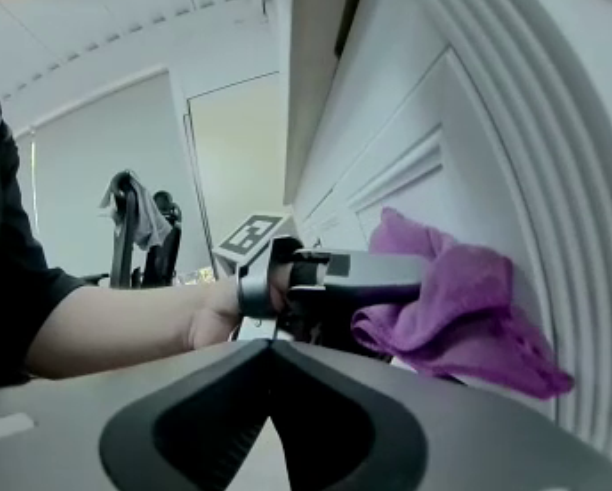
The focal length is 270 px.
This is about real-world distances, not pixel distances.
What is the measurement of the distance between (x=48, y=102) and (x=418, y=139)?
342.9 centimetres

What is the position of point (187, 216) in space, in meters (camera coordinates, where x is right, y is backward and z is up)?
(-0.968, -2.066, 0.228)

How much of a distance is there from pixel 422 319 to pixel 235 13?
293.3 cm

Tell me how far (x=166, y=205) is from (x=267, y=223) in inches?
61.35

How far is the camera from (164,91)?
6.780ft

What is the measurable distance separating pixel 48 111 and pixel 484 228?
3470 mm

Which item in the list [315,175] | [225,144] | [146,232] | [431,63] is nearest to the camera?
[431,63]

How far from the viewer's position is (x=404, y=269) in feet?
0.581

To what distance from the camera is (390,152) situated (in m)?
0.215

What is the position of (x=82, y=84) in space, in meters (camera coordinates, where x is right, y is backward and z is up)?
(-2.192, -1.841, 1.537)

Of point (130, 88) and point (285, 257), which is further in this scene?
point (130, 88)

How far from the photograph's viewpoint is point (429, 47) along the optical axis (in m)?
0.124

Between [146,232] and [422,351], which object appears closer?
[422,351]

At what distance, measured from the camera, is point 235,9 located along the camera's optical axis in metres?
1.922

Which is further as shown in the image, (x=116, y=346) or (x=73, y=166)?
(x=73, y=166)

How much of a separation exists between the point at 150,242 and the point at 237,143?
77.3cm

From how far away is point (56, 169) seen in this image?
196.5 centimetres

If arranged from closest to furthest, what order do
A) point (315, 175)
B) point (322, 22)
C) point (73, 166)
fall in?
point (322, 22)
point (315, 175)
point (73, 166)

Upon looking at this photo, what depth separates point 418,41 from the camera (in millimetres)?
130

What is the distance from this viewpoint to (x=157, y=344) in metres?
0.213

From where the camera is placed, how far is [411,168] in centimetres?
19.6

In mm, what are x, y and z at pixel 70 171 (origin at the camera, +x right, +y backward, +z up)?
(-2272, -1980, 658)

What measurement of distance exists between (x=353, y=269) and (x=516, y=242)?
102mm
